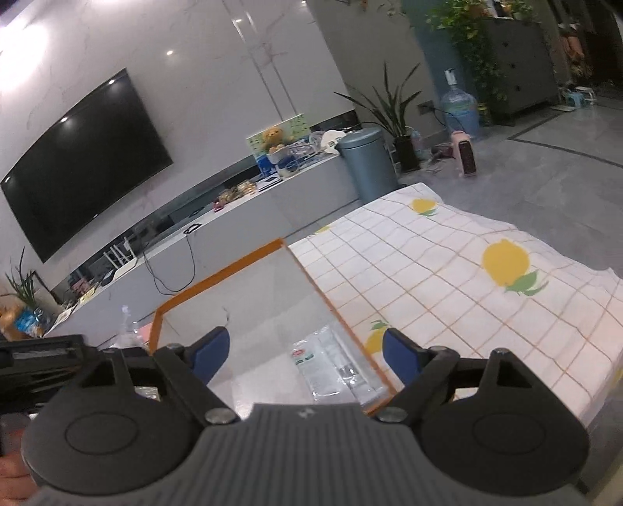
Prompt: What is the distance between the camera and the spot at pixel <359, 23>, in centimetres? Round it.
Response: Approximately 144 cm

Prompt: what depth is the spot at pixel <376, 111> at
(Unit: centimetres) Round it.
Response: Approximately 159 cm

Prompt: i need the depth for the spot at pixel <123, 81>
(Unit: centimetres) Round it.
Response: Approximately 113 cm

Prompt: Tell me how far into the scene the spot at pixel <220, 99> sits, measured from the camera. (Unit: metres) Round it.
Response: Approximately 1.44 m

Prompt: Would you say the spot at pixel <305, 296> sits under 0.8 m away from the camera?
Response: Yes

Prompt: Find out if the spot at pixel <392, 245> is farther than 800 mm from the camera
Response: No

